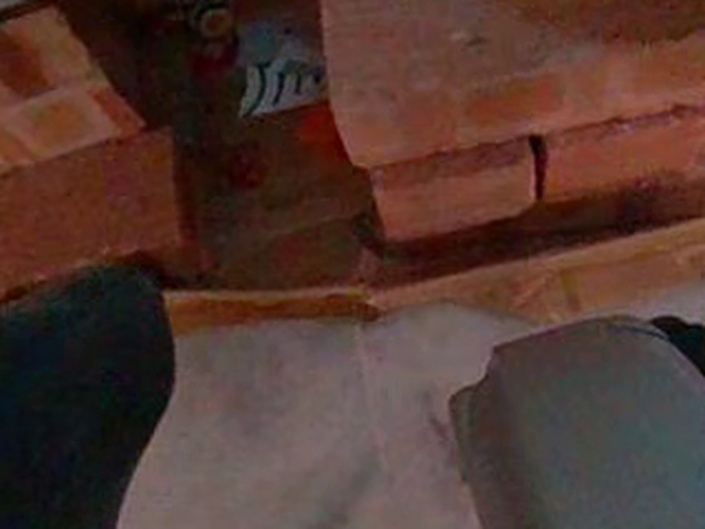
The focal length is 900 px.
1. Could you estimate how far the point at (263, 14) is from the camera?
Around 68.5 cm
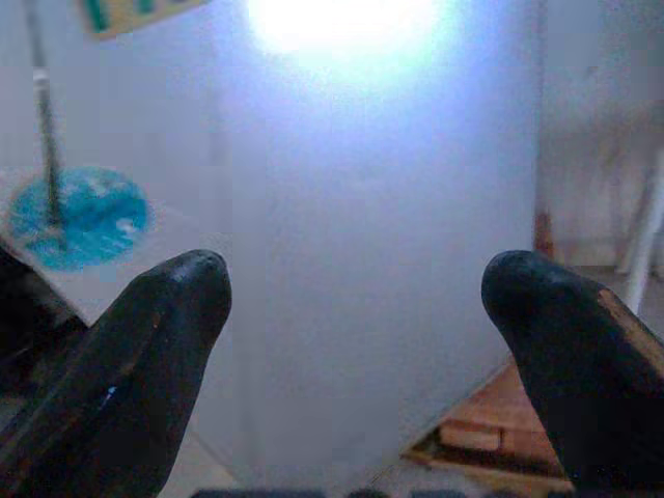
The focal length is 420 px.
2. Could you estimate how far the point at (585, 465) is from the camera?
Around 6.9 cm
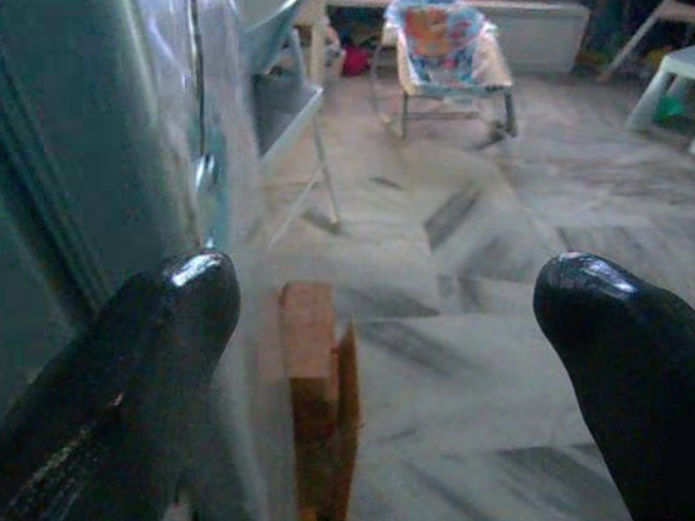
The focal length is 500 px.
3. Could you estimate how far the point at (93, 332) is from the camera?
Around 7.0 cm
